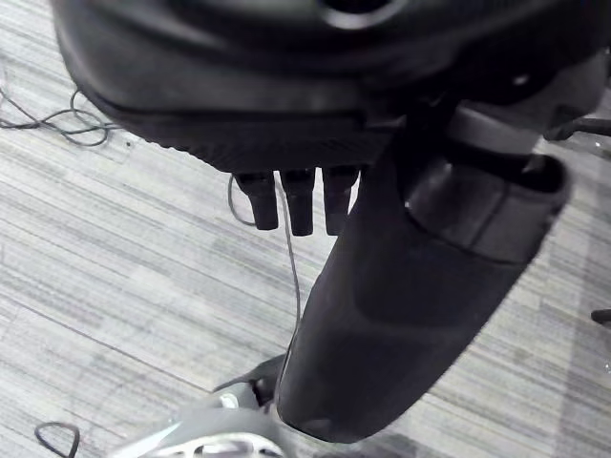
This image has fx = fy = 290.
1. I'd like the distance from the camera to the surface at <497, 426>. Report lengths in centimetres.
61.0 centimetres
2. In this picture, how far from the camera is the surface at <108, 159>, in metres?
0.658 metres
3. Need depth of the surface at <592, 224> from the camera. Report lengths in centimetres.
80.3 centimetres
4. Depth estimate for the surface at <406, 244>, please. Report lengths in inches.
1.9 inches
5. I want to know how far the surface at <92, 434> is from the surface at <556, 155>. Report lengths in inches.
51.8 inches
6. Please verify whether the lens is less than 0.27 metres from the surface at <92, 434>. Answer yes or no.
no
